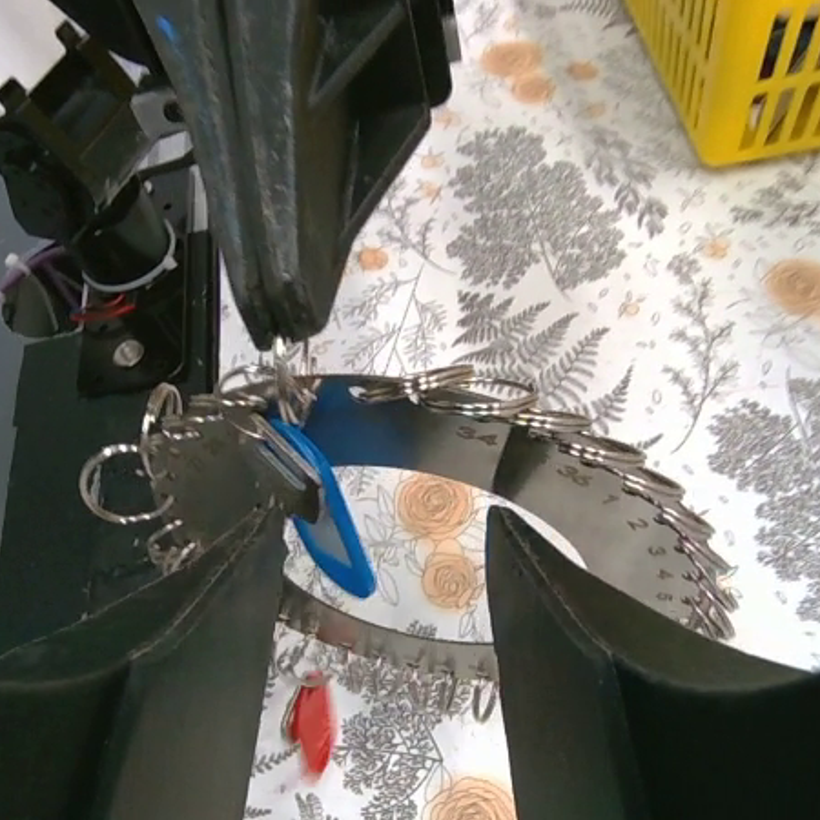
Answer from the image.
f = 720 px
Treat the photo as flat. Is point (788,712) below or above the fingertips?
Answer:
below
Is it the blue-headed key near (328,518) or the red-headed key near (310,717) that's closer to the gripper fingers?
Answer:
the blue-headed key
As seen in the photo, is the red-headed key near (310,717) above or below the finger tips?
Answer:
below
